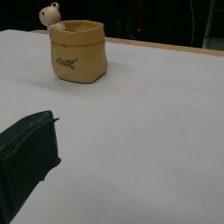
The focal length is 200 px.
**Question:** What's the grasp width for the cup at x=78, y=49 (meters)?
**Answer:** 0.079 m

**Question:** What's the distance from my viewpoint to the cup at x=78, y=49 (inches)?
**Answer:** 10.9 in

